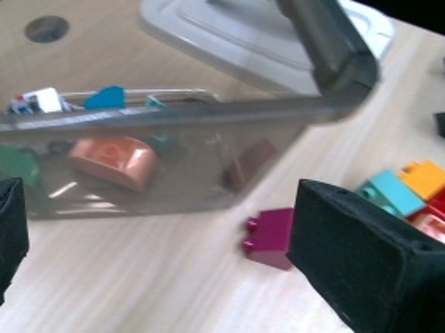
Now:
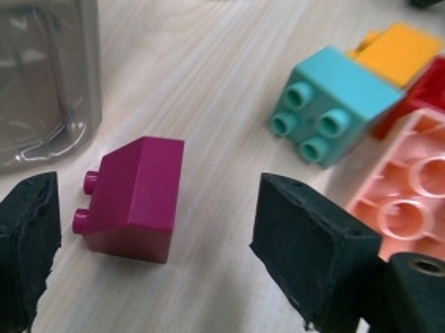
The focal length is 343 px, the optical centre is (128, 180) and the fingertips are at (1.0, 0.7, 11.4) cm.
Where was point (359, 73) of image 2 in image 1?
[402, 187]
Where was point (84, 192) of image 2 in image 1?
[244, 228]
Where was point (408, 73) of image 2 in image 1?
[428, 191]
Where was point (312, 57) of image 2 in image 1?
[377, 174]
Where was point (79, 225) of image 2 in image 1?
[251, 247]
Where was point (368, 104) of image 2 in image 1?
[405, 205]
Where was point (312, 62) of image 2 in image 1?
[377, 178]
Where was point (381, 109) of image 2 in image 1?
[411, 209]
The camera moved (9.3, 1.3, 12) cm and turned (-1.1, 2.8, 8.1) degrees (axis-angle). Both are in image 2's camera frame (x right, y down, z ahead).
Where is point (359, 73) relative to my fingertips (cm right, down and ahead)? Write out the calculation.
In image 1: (402, 187)
Lens distortion: small
Corrected for the turn = (402, 187) rotated by (1.1, -2.8, -8.1) degrees = (374, 144)
Shift in y = 144 − 73 = 71 px
Pixels from centre = 144 − 180 = -36 px
Depth = (focal length × move down − pixels from centre × move ahead) ÷ shift = (343 × 1.3 − (-36) × 12) ÷ 71 = (445.9 − (-432)) ÷ 71 = 877.9 ÷ 71 = 12.4 cm
Right of the camera ≈ 8.5 cm
Down from the camera ≈ -3.9 cm
From the fingertips = (right, down, depth) − fingertips = (8.5, -3.9, 12.4) − (1.0, 0.7, 11.4) = (7.5, -4.6, 1.0) cm
Between the fingers? no
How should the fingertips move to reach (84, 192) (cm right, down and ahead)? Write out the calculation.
In image 1: (244, 228)
Lens distortion: small
Corrected for the turn = (244, 228) rotated by (1.1, -2.8, -8.1) degrees = (230, 205)
Shift in x = 230 − 84 = 146 px
Pixels from centre = 230 − 128 = 102 px
Depth = (focal length × move right − pixels from centre × move ahead) ÷ shift = (343 × 9.3 − 102 × 12) ÷ 146 = (3189.9 − 1224) ÷ 146 = 1965.9 ÷ 146 = 13.5 cm
Right of the camera = (x − centre x) × depth ÷ focal length = (84 − 128) × 13.5 ÷ 343 = -1.7 cm
Down from the camera = (y − centre y) × depth ÷ focal length = (192 − 180) × 13.5 ÷ 343 = 0.5 cm
From the fingertips = (right, down, depth) − fingertips = (-1.7, 0.5, 13.5) − (1.0, 0.7, 11.4) = (-2.7, -0.2, 2.1) cm
Between the fingers? no
